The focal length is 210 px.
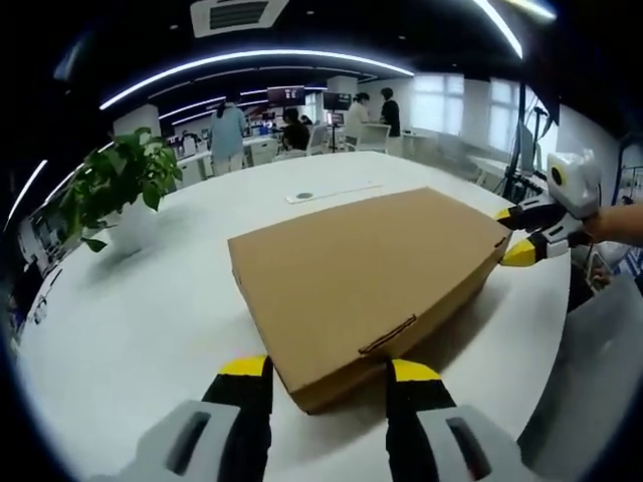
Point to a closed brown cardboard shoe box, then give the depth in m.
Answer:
(372, 276), 0.130 m

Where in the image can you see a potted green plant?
[116, 181]

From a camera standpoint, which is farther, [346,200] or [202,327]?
[346,200]

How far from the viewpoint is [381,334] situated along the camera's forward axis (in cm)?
9.7

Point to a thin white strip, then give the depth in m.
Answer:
(337,191), 0.539 m

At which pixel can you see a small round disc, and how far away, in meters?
(304, 195), 0.524 meters

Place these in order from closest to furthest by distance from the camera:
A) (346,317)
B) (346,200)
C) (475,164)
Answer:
1. (346,317)
2. (346,200)
3. (475,164)

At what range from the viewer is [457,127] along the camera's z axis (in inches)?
125.84

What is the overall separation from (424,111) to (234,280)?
17.639ft

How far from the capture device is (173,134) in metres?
3.820

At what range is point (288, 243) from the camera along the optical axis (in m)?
0.159

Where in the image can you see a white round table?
[141,321]

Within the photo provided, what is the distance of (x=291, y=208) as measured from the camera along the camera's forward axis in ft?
1.508

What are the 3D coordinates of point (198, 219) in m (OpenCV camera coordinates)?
(-0.341, -0.110, 0.458)

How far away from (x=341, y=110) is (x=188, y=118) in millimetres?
4531

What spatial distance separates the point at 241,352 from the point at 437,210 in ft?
0.847

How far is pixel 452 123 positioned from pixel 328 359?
16.665ft

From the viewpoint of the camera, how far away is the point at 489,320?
0.202 meters

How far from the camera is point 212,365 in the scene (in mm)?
174

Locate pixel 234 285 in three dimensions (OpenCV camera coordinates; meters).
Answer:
(-0.133, 0.032, 0.268)

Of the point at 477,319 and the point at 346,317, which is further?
the point at 477,319

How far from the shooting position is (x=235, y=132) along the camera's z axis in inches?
79.49
